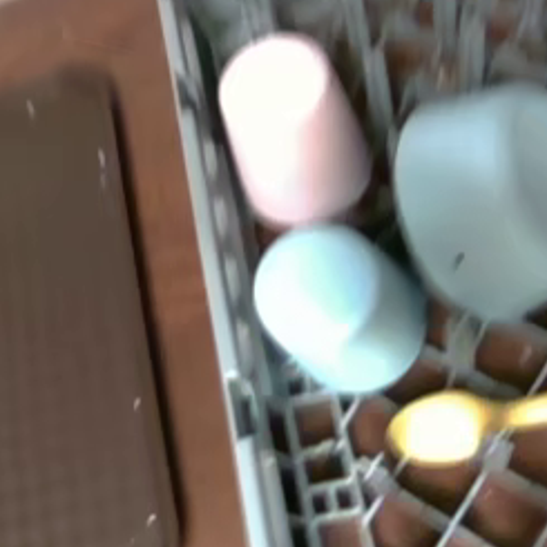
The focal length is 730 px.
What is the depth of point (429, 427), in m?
0.36
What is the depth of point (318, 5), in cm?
50.8
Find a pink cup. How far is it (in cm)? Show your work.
Location: (291, 128)
Endpoints: (233, 149), (351, 110)
Size in pixels = √((351 − 233)² + (149 − 110)²) = 124 px
Actual size ≈ 6.3 cm
Distance from the camera = focal length × actual size / size in pixels = 730 × 6.3 / 124 = 37.1 cm
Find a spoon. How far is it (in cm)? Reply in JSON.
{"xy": [440, 429], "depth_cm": 36.4}
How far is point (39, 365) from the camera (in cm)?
49.4
